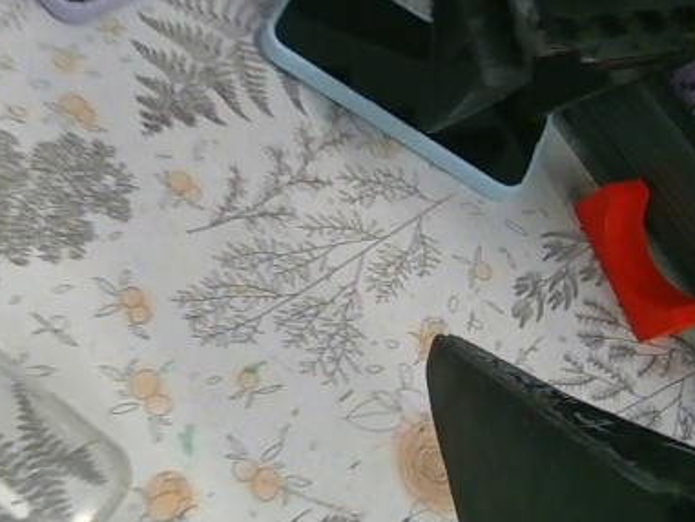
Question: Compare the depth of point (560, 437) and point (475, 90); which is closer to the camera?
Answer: Point (560, 437).

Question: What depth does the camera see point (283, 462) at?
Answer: 12.2 inches.

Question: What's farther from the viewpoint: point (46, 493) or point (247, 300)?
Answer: Point (247, 300).

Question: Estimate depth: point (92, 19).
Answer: 14.1 inches.

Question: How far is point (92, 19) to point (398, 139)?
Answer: 6.3 inches.

